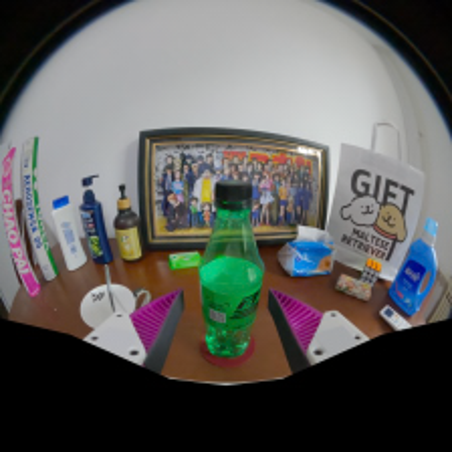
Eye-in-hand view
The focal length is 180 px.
Does the green plastic bottle measure wider than 1in across?
1: Yes
2: No
1
Where along the depth axis is the green plastic bottle, counting from the camera?
1: 5.7in
2: 12.7in
3: 8.5in
1
